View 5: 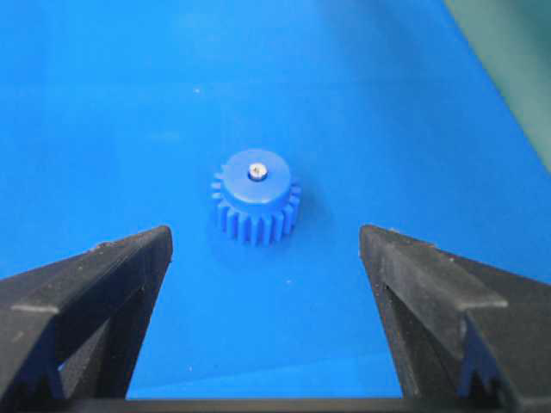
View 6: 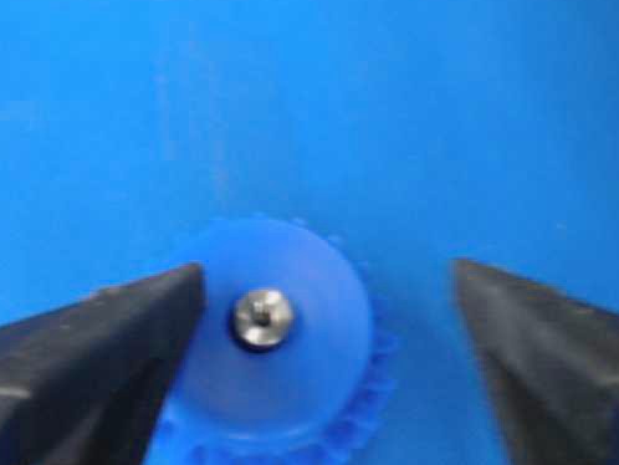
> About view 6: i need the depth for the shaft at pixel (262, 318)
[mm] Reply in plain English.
The depth is 159 millimetres.
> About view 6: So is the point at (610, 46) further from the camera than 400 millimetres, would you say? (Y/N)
N
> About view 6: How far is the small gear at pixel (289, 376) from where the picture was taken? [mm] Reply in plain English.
Its depth is about 158 millimetres.
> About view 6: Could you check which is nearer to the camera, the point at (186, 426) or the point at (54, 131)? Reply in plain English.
The point at (186, 426) is nearer the lens.
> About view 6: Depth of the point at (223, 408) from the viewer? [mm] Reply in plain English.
About 155 millimetres from the camera.
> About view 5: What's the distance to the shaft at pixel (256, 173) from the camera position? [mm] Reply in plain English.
I'd estimate 384 millimetres.
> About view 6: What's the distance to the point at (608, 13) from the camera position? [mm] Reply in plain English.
I'd estimate 253 millimetres.
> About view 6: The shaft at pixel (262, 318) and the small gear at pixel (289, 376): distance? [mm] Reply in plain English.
approx 12 millimetres
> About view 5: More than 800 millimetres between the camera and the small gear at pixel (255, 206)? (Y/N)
N
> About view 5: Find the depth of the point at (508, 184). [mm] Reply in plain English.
The camera is 457 millimetres from the point at (508, 184).
